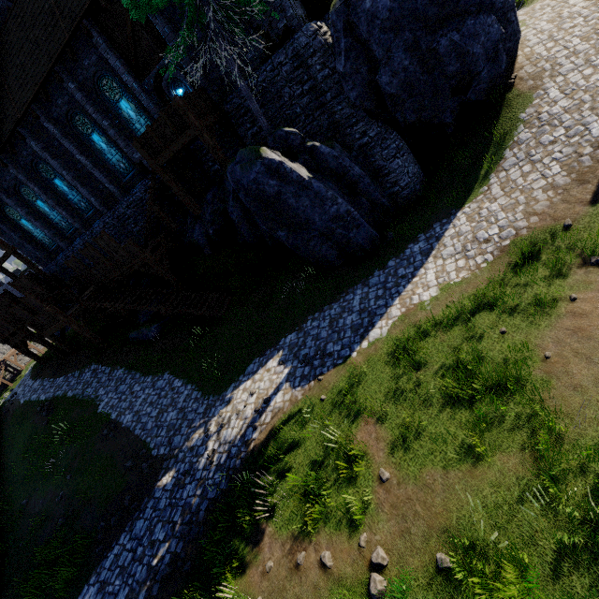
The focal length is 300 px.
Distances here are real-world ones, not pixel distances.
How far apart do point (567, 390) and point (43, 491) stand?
2083 centimetres

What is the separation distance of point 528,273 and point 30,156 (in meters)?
26.3

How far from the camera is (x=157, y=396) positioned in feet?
46.7

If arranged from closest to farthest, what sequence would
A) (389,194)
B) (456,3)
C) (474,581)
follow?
(474,581) < (456,3) < (389,194)

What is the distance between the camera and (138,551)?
9.15m

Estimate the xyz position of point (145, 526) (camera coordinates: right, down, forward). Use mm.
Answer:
(-4980, 7341, 9688)

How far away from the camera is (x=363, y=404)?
8.12 m

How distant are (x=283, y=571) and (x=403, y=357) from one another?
5784 mm

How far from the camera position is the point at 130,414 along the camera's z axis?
14148 mm

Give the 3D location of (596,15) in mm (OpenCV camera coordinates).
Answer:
(11255, -10759, 11344)

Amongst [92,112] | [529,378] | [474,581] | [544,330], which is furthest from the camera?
[92,112]

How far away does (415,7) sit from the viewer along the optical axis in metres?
9.78

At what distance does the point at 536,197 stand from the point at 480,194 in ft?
6.68

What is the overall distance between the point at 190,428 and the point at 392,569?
8.81m

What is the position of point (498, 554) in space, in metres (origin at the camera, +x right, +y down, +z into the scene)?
(3.00, 3.85, 4.52)

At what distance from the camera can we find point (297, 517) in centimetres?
714

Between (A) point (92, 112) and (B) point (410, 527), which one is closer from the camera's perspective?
(B) point (410, 527)

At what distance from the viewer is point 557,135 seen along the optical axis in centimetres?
978

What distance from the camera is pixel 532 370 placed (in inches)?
254

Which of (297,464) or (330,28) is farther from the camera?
(330,28)

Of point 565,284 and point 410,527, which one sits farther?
point 565,284

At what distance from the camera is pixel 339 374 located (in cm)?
946

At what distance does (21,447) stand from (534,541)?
2475 cm
